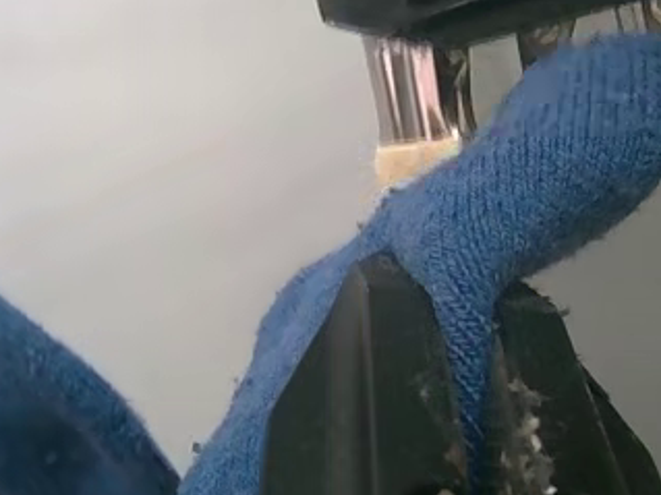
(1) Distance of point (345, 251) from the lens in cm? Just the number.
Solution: 11.1
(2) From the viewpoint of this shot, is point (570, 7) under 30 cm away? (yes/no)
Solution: Yes.
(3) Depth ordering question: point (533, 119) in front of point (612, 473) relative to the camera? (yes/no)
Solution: No.
